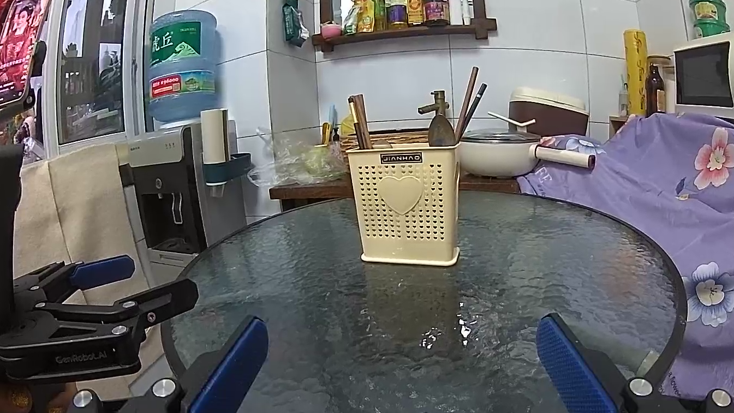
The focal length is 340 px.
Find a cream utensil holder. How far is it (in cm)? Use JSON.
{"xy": [405, 189], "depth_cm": 42.0}
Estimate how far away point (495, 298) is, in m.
0.353
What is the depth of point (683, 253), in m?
0.488
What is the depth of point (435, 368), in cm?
25.6
